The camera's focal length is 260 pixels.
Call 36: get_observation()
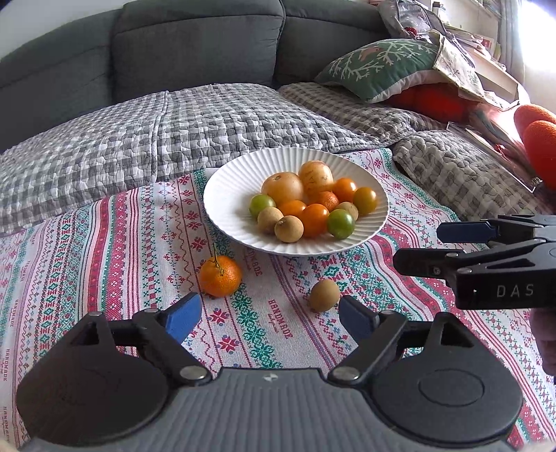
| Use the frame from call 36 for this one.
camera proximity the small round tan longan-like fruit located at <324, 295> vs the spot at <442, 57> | small round tan longan-like fruit located at <324, 295> |
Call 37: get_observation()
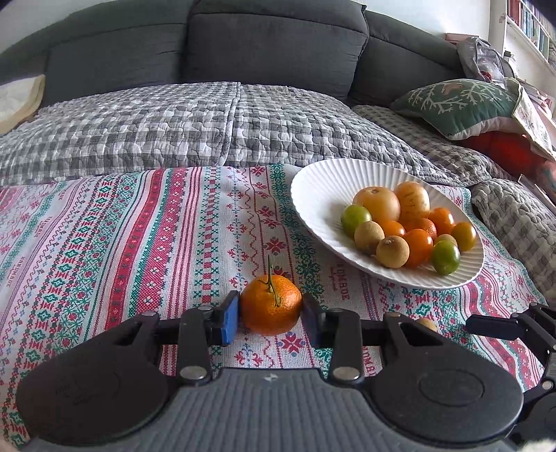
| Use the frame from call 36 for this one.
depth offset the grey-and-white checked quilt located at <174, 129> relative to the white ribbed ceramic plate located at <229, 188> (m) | 0.078 |
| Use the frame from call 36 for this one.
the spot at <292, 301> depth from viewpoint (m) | 0.230 |
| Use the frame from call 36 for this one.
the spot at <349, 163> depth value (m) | 0.340 |
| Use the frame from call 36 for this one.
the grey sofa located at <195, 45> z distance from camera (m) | 0.630 |
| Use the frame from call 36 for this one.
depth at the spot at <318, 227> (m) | 0.250 |
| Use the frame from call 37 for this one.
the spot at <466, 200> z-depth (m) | 0.327 |
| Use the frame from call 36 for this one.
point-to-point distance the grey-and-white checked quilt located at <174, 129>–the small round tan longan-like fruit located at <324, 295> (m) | 0.359 |
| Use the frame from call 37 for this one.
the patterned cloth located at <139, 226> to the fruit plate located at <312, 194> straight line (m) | 0.174 |
